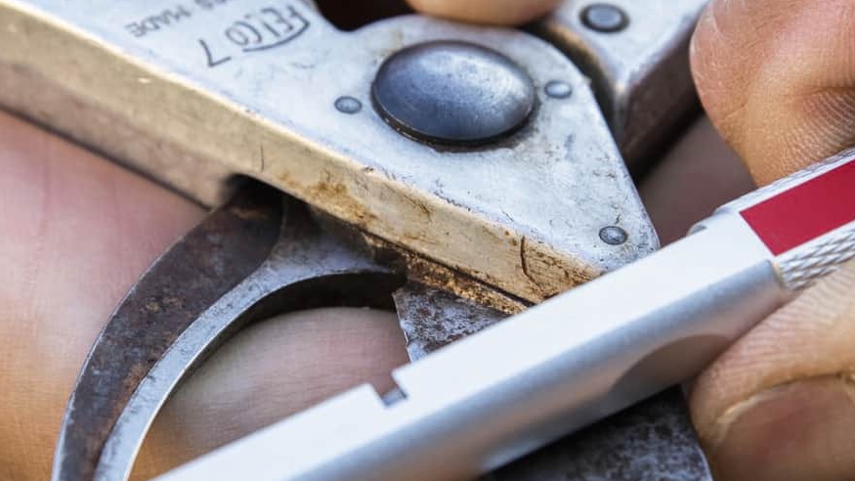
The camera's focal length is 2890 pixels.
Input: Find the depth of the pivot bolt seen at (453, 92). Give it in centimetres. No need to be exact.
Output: About 29 centimetres.
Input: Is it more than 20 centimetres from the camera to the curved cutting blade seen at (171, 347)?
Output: Yes.
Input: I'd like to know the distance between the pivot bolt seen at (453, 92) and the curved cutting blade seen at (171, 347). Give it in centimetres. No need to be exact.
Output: 4 centimetres or so.
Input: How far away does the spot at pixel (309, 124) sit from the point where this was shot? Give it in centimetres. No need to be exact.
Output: It's about 29 centimetres away.
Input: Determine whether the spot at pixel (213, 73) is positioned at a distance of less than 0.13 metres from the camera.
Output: No.
